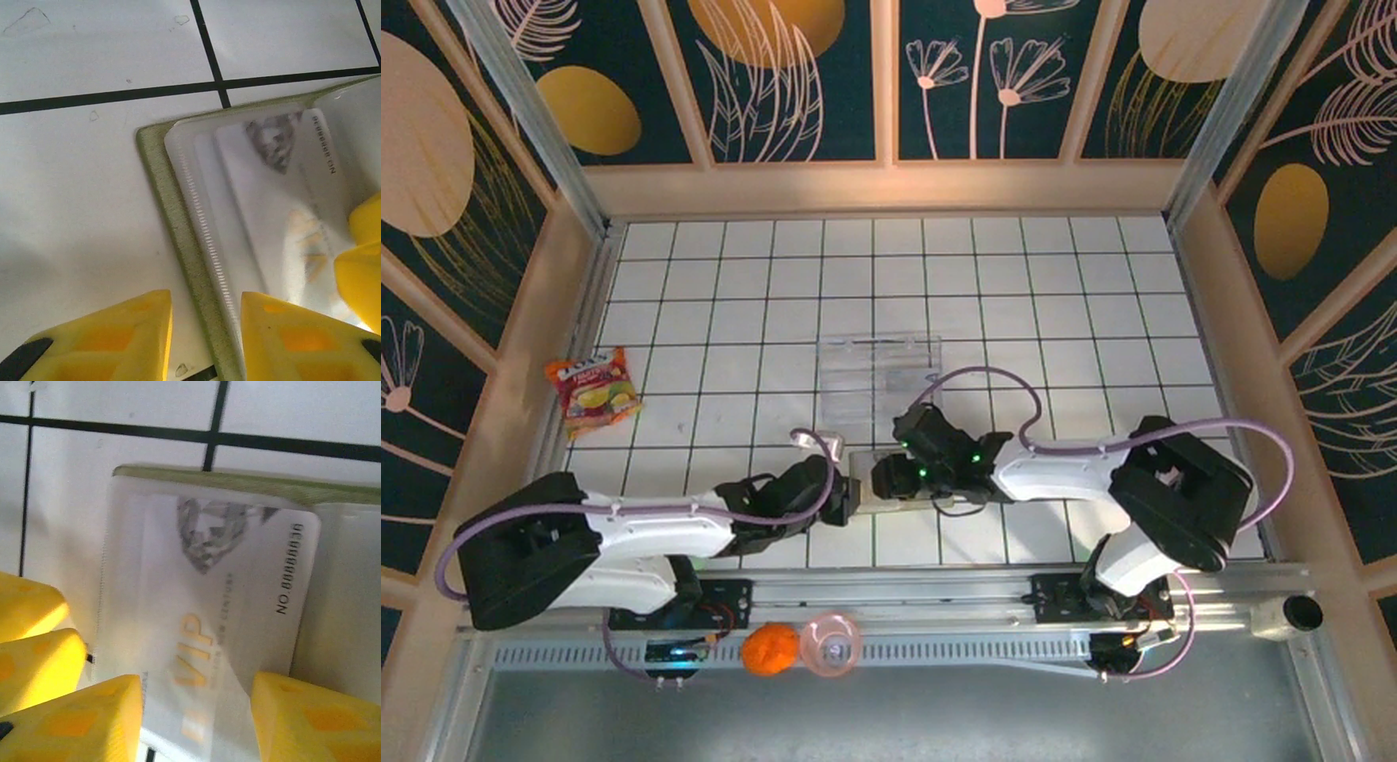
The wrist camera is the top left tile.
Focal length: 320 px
Q1. Estimate how much forward motion is left before the fingertips come level with the credit card at (282, 206).
A1. About 32 mm.

Q2. Left or right: where is the credit card at (282, 206) relative to the jaws?
A2. Right.

